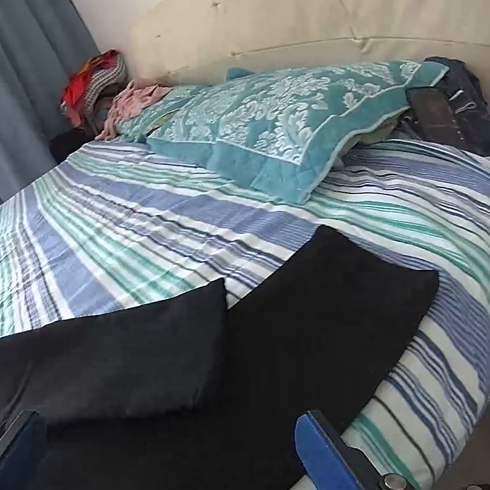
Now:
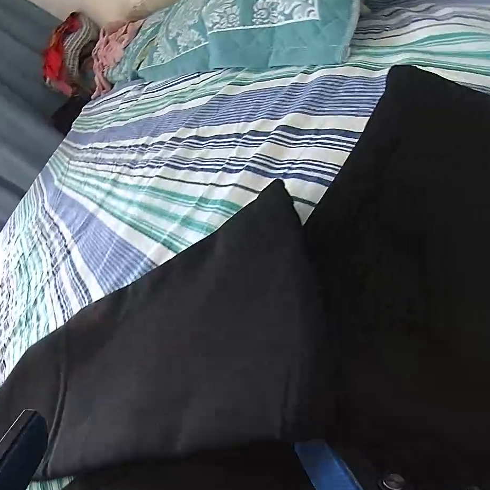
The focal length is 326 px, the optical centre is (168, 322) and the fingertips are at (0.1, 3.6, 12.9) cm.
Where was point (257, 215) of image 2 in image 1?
[203, 296]
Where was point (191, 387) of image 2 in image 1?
[141, 385]
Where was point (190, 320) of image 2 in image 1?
[147, 347]
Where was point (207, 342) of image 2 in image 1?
[151, 361]
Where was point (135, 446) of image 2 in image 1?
[95, 416]
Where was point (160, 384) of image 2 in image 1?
[115, 380]
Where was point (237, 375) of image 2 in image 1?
[168, 380]
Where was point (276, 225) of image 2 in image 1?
[211, 305]
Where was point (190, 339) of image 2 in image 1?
[140, 357]
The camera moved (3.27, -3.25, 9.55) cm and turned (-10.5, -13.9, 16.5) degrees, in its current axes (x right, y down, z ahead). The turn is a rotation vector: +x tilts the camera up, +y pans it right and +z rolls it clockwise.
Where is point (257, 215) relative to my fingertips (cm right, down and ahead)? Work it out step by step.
Match in image 1: (203, 296)
Lens distortion: too large to triangulate
Depth ≈ 15.5 cm
Right of the camera ≈ 4.5 cm
Down from the camera ≈ -5.4 cm
Offset = (right, down, depth) - fingertips = (4.5, -5.4, 15.5) - (0.1, 3.6, 12.9) = (4.4, -9.0, 2.6) cm
Would the fingertips close on that exact spot? no
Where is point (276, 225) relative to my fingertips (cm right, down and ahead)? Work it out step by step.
Match in image 1: (211, 305)
Lens distortion: too large to triangulate
Depth ≈ 14.4 cm
Right of the camera ≈ 5.1 cm
Down from the camera ≈ -4.6 cm
Offset = (right, down, depth) - fingertips = (5.1, -4.6, 14.4) - (0.1, 3.6, 12.9) = (5.0, -8.2, 1.5) cm
Would the fingertips close on that exact spot? no
